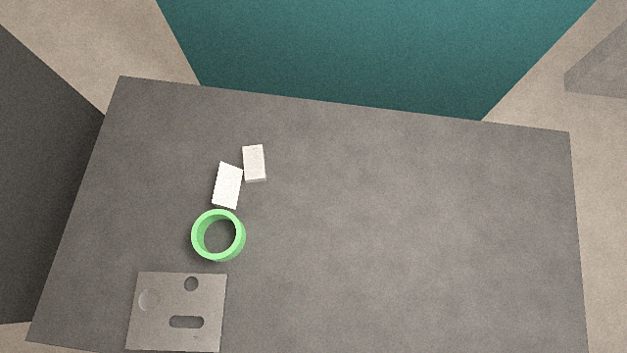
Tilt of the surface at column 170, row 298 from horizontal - 0 deg
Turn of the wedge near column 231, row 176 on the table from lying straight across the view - 83 deg
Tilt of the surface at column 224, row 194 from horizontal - 45 deg
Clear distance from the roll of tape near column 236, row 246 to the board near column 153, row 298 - 2.4 cm
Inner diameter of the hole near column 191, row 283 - 2.8 cm
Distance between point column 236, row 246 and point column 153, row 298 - 19.2 cm
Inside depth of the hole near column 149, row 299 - 1.0 cm
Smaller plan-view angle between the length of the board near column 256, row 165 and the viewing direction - 8 deg
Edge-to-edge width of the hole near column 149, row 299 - 4.2 cm
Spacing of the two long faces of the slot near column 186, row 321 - 2.1 cm
